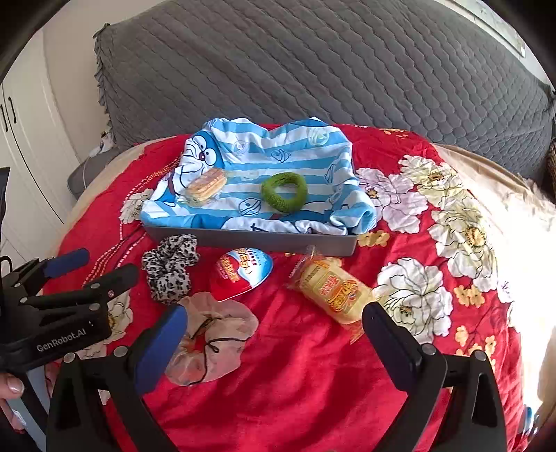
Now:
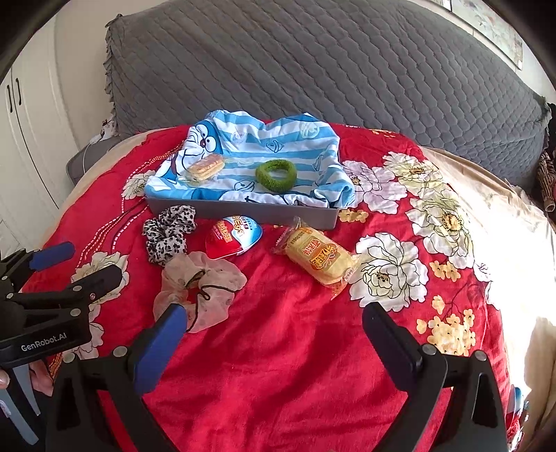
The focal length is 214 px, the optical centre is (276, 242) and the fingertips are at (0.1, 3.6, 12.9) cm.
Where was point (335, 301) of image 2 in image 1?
[355, 344]
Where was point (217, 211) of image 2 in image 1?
[221, 240]
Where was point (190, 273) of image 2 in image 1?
[196, 324]
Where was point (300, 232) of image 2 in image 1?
[315, 267]
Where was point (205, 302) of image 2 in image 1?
[214, 355]
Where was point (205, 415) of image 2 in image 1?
out of view
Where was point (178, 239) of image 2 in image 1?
[180, 275]
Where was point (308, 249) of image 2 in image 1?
[325, 289]
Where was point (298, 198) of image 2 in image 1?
[312, 225]
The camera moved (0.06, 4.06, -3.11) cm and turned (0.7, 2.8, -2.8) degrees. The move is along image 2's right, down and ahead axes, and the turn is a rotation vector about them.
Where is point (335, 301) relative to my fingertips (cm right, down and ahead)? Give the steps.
Same point in image 1: (355, 344)
Lens distortion: too large to triangulate
Depth ≈ 21.4 cm
Right of the camera ≈ 6.3 cm
Down from the camera ≈ 6.2 cm
Offset = (right, down, depth) − fingertips = (6.3, 6.2, 21.4) − (0.1, 3.6, 12.9) = (6.2, 2.6, 8.5) cm
Is that point where the fingertips would close? no
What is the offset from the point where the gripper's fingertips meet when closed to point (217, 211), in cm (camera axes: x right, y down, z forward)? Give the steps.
Same point in image 1: (221, 240)
Lens distortion: small
Without the rotation = (221, 240) rotated by (-0.7, -2.8, 2.8) degrees = (210, 240)
Disparity in y = 240 − 211 = 29 px
Pixels from centre = 240 − 242 = -2 px
Depth = (focal length × move down − pixels from centre × move ahead) / disparity = (214 × 4.06 − (-2) × (-3.11)) / 29 = (868.84 − 6.22) / 29 = 862.62 / 29 = 29.7 cm
Right of the camera ≈ -8.5 cm
Down from the camera ≈ -4.6 cm
Offset = (right, down, depth) − fingertips = (-8.5, -4.6, 29.7) − (0.1, 3.6, 12.9) = (-8.6, -8.2, 16.8) cm
Is that point where the fingertips would close? no
